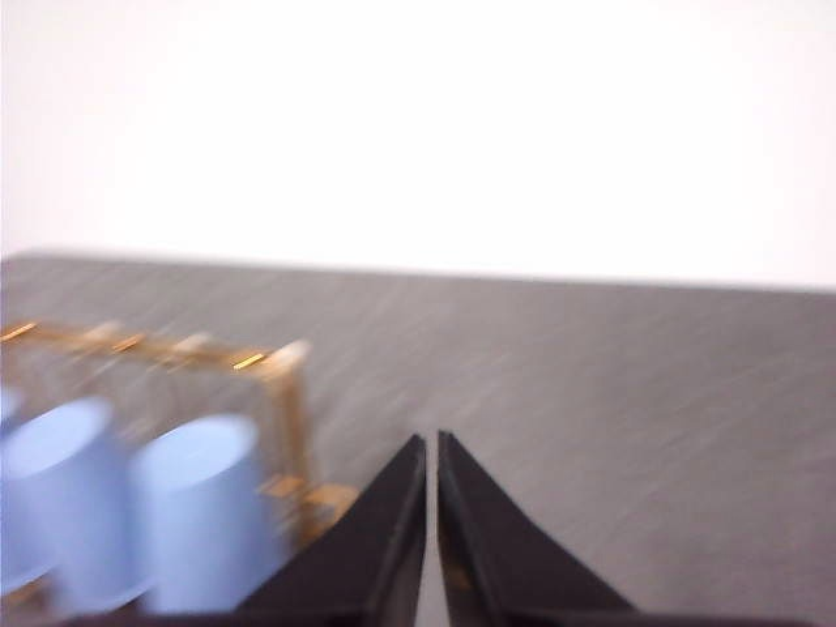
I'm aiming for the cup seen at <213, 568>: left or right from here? Left, judging by the image.
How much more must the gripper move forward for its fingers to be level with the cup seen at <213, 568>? 3.9 in along the approach axis.
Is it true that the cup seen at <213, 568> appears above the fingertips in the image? No.
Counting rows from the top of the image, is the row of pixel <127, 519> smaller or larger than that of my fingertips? The row number is larger for pixel <127, 519>.
